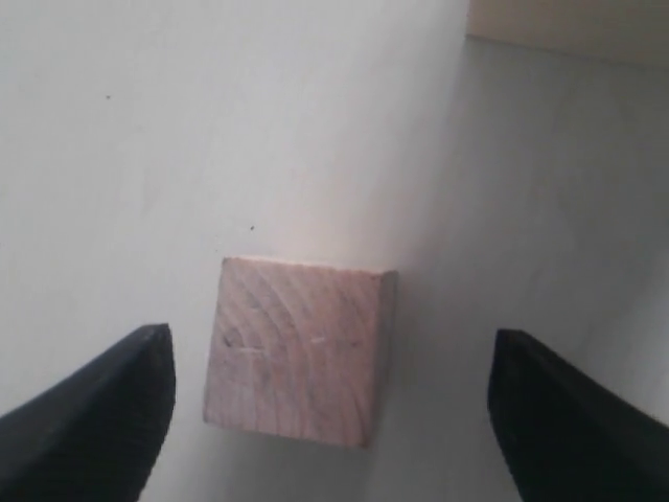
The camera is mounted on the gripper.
> What's the depth of the spot at pixel (59, 429) in this frame? [centimeters] Use a full sentence.
From the viewpoint of this photo, the spot at pixel (59, 429) is 7.4 cm away.
> What distance is the spot at pixel (496, 432) from the camera at? [centimeters] Use a full sentence.
Seen from the camera, the spot at pixel (496, 432) lies at a depth of 11.7 cm.
> From where the camera is, is the spot at pixel (421, 364) the more distant one compared to the spot at pixel (83, 458)?
yep
